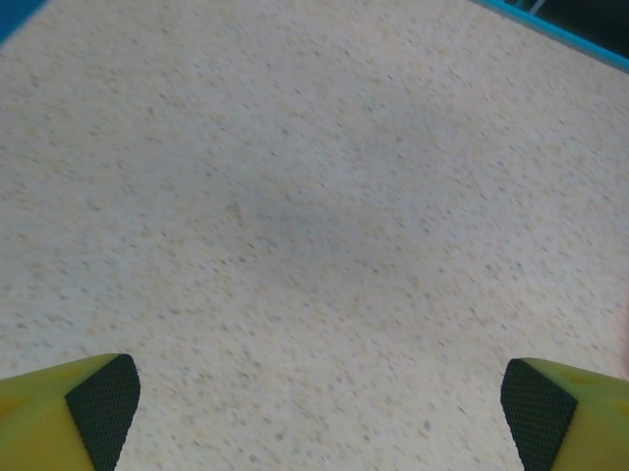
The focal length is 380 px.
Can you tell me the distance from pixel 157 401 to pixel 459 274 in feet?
0.729

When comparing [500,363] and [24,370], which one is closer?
[24,370]

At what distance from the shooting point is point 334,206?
28.9 centimetres

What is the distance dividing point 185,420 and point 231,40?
0.297 m

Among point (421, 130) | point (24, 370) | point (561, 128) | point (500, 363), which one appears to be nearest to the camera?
point (24, 370)

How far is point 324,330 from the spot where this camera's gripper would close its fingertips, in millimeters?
166

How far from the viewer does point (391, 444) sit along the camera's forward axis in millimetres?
238

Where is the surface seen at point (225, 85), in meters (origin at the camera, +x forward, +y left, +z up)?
(0.312, 0.073, 0.122)

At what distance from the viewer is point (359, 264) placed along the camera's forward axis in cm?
27.7

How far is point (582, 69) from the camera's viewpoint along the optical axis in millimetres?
393

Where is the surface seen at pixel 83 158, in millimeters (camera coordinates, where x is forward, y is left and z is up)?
(271, 165, 55)

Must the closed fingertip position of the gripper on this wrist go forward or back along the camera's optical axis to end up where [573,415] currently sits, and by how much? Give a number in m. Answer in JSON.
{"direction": "back", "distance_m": 0.025}

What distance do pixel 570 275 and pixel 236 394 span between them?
0.270 metres

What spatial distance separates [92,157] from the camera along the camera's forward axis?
27.2cm

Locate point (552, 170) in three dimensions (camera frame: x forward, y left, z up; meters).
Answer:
(0.338, -0.212, 0.058)

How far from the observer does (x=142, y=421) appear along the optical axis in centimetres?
22.0

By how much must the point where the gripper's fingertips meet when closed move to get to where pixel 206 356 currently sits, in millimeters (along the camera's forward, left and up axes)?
(145, 68, -42)

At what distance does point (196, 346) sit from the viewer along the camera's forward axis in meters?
0.239

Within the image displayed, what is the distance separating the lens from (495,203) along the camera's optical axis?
1.031ft

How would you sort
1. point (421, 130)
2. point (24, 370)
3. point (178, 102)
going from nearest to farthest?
point (24, 370)
point (178, 102)
point (421, 130)

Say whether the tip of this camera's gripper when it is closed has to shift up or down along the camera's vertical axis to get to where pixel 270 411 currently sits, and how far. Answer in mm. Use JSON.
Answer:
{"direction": "down", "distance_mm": 74}

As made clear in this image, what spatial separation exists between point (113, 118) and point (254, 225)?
13.5 cm

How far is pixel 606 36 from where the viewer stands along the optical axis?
416 millimetres

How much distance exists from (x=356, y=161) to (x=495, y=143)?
0.133m

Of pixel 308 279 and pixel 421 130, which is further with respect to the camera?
pixel 421 130

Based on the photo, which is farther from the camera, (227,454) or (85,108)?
(85,108)

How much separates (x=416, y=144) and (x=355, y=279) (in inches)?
5.18
